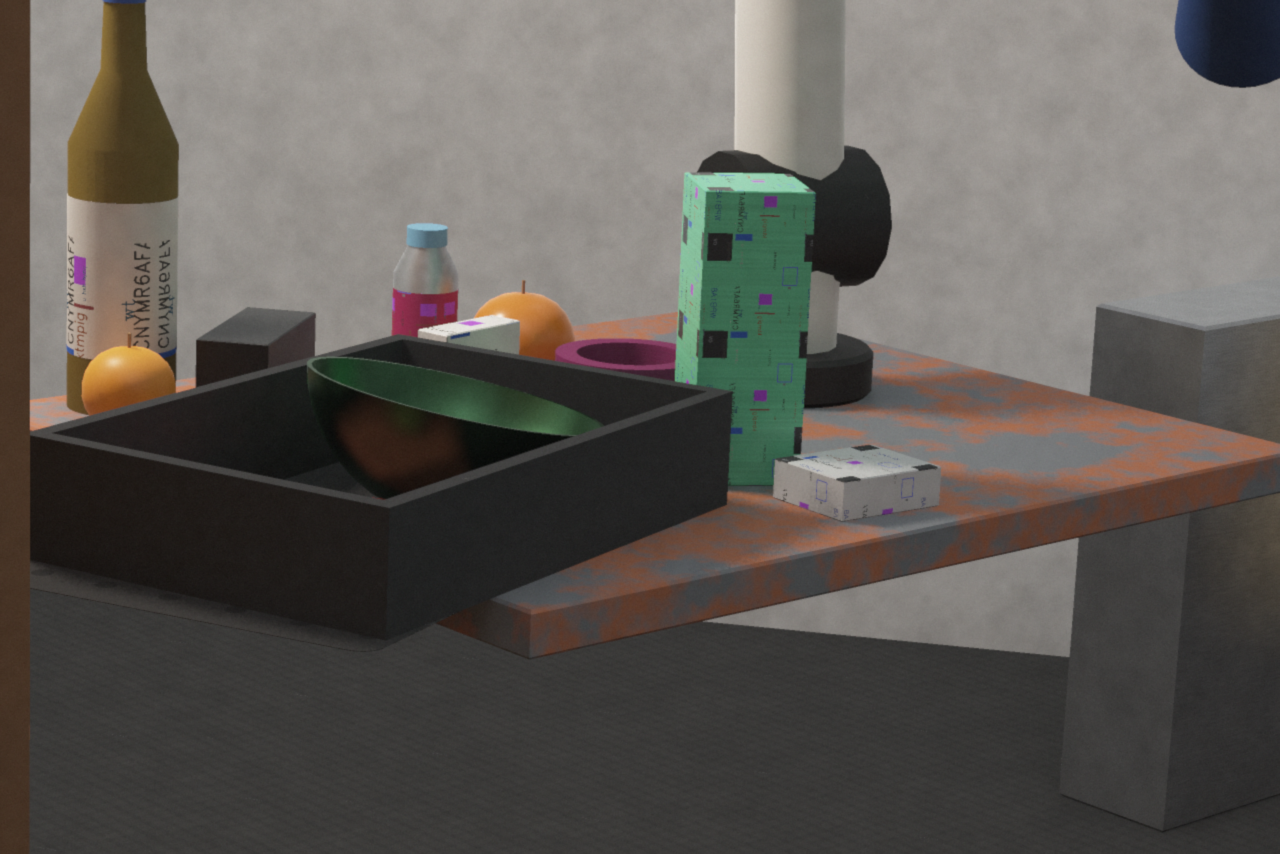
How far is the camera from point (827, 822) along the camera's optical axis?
3842 millimetres

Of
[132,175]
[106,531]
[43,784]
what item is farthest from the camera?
[43,784]

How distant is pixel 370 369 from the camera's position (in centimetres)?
210.8

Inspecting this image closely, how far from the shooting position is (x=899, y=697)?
4317mm

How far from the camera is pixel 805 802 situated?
153.77 inches

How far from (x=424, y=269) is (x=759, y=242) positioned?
36.8 cm

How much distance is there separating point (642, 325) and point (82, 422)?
80.4 centimetres

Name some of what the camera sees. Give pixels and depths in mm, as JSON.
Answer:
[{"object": "bowl", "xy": [422, 438], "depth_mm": 1956}]

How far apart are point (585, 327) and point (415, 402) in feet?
1.798

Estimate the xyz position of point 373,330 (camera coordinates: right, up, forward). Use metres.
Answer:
(-0.373, 0.135, 4.617)

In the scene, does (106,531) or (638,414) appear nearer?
(106,531)

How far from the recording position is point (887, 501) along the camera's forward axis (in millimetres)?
2116

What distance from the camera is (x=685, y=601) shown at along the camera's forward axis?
1955 mm

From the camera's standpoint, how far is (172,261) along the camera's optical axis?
2.287 meters

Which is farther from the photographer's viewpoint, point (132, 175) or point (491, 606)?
point (132, 175)

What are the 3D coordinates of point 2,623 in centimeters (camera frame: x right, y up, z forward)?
(-31.3, -9.6, 162.0)

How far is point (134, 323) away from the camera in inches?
89.47

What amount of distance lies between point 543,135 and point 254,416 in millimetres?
2455
